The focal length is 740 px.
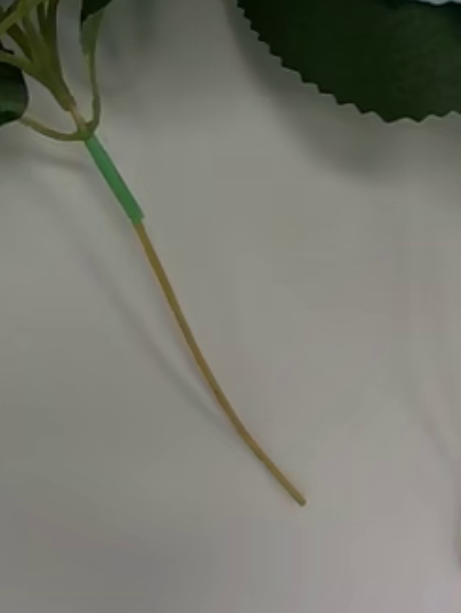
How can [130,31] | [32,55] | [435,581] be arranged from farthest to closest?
[435,581] > [130,31] > [32,55]

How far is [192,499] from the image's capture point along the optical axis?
287mm

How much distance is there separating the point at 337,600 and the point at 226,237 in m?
0.174

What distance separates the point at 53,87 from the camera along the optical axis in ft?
0.662

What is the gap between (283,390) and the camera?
0.280 meters

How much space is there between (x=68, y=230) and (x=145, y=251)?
0.026 metres

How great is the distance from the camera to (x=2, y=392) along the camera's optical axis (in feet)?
0.817

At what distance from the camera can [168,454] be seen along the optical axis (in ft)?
0.907

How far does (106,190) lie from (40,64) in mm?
52

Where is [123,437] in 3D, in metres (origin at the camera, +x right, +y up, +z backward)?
(-0.038, -0.046, -0.268)

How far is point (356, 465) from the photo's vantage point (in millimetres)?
303

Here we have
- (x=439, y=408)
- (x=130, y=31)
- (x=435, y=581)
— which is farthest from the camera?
(x=435, y=581)

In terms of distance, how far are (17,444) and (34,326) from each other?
0.144 feet

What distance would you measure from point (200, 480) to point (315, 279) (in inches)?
3.43

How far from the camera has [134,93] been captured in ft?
0.731

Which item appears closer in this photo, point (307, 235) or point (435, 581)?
point (307, 235)

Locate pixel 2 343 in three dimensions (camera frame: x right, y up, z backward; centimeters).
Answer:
(-7.4, -1.1, -24.2)

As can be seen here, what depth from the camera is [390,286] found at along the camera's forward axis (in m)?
0.276

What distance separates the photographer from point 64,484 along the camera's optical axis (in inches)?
10.58

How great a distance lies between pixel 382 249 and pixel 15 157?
0.435ft

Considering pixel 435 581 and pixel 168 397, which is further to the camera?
pixel 435 581

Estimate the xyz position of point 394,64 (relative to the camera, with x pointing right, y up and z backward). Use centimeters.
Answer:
(4.5, 6.7, -19.7)

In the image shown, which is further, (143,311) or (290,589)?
(290,589)
